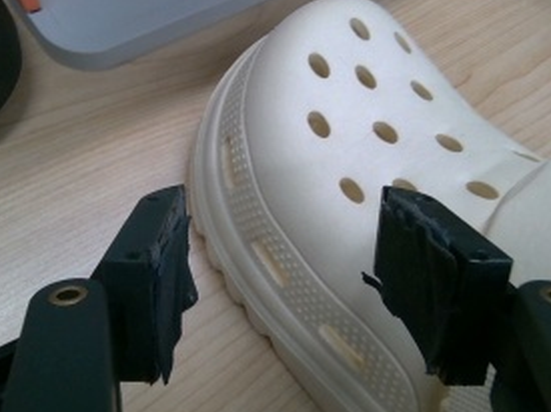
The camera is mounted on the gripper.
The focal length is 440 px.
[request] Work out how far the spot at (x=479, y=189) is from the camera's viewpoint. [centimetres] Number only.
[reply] 13.0
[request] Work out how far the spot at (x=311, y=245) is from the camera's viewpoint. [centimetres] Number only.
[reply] 13.2
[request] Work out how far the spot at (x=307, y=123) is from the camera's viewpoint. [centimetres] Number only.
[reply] 14.9
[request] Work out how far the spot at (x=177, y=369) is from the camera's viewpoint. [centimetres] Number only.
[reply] 15.8
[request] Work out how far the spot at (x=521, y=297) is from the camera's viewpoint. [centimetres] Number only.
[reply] 7.1
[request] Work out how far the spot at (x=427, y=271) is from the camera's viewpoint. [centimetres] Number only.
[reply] 8.3
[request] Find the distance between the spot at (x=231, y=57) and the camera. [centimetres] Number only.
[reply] 22.0
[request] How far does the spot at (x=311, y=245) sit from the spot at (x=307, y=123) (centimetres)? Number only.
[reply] 4.3
